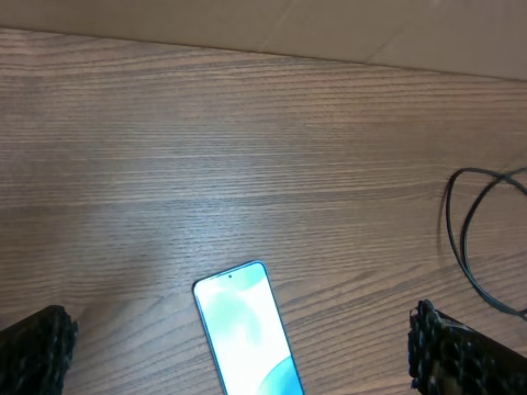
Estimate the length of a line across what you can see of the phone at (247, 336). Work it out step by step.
True size ≈ 7.3 cm
Edges: (211, 348), (282, 326)
Size in the image = √((282 − 211)² + (348 − 326)²) = 74 px
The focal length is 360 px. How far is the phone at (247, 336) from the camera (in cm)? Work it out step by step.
Depth = focal length × true size ÷ size in the image = 360 × 7.3 ÷ 74 = 35.5 cm
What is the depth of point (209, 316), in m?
0.337
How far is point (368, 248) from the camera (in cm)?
41.5
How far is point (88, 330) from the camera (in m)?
0.310
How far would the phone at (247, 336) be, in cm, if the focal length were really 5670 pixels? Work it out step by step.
Depth = focal length × true size ÷ size in the image = 5670 × 7.3 ÷ 74 = 559.3 cm
